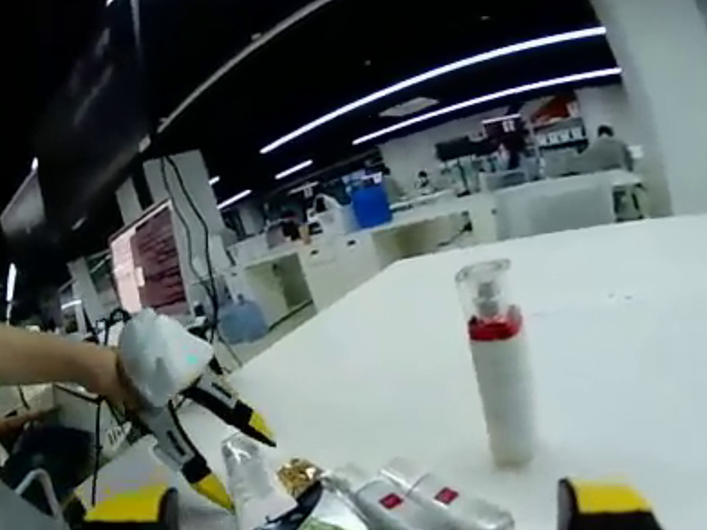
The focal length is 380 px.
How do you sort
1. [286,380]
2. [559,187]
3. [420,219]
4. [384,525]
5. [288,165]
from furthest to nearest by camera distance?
[288,165], [420,219], [559,187], [286,380], [384,525]

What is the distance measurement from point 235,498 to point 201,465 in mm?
47

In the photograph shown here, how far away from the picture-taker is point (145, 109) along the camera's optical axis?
473mm

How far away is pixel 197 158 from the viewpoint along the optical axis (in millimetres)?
4792

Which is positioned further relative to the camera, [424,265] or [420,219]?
[420,219]

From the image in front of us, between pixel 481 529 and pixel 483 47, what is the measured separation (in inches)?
190.35

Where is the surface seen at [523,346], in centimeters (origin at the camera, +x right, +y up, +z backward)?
(12.2, -5.6, -24.7)

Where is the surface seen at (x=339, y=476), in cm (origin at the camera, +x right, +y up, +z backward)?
(-1.3, -17.6, -28.2)

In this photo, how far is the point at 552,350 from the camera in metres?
0.41

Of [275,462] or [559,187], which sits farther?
[559,187]

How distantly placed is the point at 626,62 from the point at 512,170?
1508 millimetres

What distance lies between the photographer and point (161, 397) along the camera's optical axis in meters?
0.28

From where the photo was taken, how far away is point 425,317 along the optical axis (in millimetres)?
679

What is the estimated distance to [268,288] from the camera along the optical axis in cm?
395.5

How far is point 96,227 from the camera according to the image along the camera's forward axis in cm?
457.4

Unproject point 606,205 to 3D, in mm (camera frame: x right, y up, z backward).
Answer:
(775, 213, -979)

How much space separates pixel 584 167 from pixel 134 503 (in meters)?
4.06

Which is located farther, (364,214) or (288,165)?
(288,165)

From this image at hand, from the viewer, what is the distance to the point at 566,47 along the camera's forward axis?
427.4 centimetres

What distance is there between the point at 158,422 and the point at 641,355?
0.50m

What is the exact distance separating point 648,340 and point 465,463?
0.892ft

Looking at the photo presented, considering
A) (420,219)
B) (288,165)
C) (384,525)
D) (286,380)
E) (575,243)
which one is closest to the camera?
(384,525)

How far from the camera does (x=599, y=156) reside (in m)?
3.17
